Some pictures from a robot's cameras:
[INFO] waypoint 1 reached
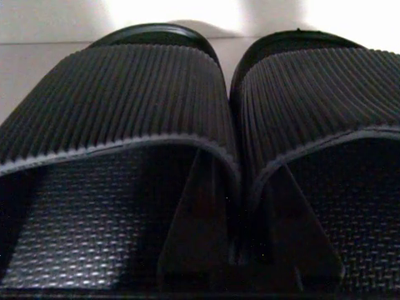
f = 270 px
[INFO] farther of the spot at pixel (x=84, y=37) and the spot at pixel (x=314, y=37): The spot at pixel (x=84, y=37).
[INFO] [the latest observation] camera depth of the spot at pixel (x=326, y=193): 0.099 meters.
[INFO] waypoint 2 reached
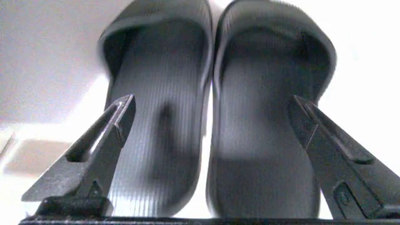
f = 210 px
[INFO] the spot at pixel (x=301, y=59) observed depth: 0.192 meters.
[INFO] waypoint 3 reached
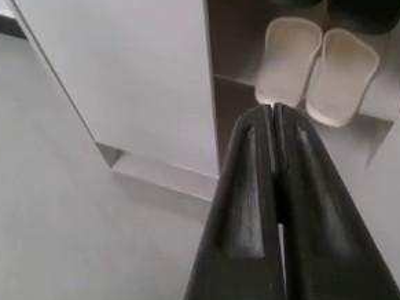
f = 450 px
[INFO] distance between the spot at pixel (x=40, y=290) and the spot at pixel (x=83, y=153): 0.330 meters.
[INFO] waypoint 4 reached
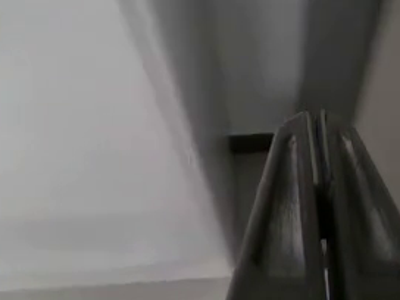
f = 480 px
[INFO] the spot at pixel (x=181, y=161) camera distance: 0.586 meters.
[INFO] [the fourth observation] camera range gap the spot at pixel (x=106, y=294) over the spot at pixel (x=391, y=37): 0.690 meters.
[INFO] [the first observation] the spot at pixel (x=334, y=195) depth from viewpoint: 0.099 meters.
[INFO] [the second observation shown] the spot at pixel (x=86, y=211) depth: 0.062 meters.
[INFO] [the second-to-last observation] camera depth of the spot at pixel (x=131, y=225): 1.070 meters.
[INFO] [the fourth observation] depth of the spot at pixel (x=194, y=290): 1.075 meters.
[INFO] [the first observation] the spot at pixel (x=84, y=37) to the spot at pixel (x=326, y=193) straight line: 0.236 meters.
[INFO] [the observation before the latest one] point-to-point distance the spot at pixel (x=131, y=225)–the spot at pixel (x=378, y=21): 0.762 meters.
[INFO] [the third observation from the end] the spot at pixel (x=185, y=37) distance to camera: 0.193 meters.
